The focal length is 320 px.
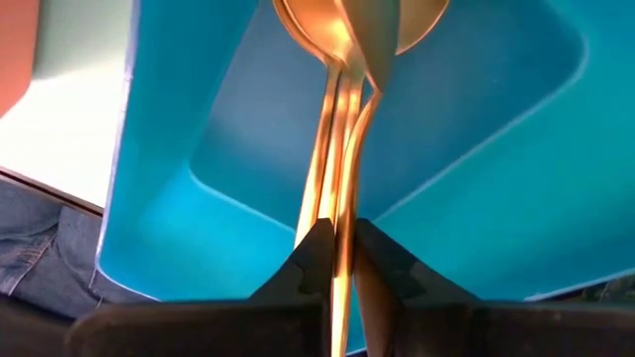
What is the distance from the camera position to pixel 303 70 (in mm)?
131

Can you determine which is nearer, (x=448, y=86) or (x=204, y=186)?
(x=448, y=86)

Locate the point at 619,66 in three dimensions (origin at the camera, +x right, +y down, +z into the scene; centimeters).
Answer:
(10.4, -3.8, 10.9)

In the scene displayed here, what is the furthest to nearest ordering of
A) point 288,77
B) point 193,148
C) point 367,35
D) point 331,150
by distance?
point 193,148 → point 288,77 → point 331,150 → point 367,35

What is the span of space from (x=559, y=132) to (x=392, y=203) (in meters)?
0.081

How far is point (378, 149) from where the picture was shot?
0.501ft

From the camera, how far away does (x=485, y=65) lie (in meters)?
0.117

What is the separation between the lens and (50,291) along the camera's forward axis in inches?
17.65

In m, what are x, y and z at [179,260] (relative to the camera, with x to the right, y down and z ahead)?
(-0.070, 0.042, 0.167)

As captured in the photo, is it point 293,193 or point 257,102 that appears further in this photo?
point 293,193

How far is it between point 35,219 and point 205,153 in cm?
42.5

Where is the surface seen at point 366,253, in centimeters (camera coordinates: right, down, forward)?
(1.3, 1.9, 8.1)

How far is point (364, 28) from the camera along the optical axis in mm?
87

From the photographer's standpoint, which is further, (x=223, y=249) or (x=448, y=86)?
(x=223, y=249)

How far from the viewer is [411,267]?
0.225 ft

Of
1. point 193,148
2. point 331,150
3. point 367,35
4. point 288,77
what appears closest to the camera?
point 367,35

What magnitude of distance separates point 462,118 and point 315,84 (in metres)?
0.063

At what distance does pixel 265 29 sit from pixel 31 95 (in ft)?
0.452

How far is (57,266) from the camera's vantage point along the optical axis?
45.2cm

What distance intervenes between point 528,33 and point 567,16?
10 mm

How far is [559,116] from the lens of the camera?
4.90 inches

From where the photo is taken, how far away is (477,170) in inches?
5.82

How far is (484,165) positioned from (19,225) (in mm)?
568
